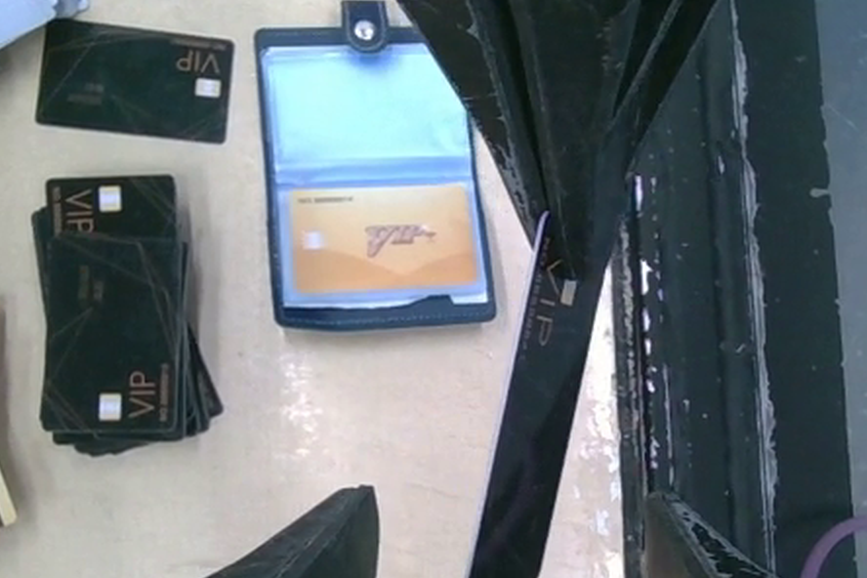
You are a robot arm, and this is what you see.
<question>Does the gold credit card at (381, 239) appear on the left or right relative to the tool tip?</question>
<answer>left</answer>
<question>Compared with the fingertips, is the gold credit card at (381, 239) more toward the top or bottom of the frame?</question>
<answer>top</answer>
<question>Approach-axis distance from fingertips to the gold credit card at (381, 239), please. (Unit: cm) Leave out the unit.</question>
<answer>23</answer>
